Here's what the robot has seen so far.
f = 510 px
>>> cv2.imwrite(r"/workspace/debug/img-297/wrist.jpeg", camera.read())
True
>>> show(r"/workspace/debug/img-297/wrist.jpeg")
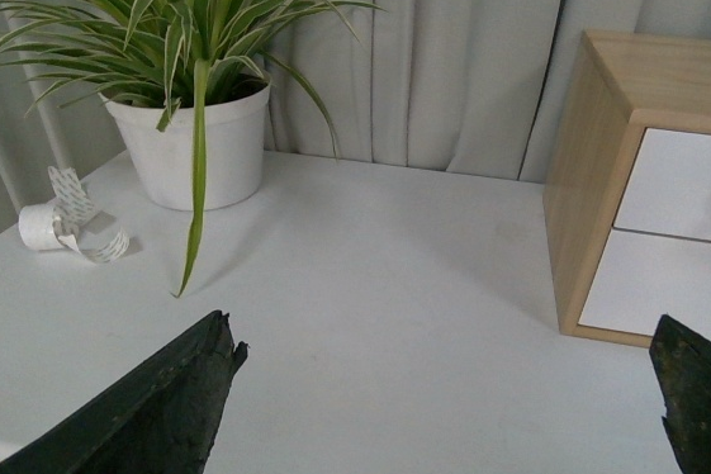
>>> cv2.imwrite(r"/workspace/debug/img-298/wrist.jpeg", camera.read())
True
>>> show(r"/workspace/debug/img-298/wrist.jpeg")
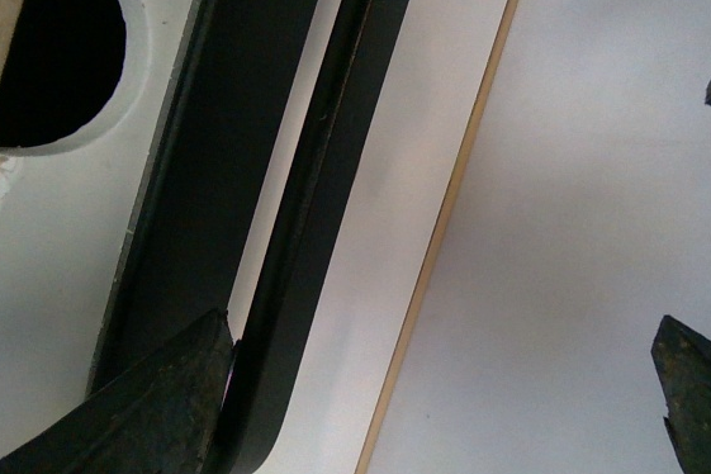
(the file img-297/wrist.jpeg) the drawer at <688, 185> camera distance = 0.35 meters
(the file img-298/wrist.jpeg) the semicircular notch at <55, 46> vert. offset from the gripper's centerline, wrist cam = Up: 0.06 meters
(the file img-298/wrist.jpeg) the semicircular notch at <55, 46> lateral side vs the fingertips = Left
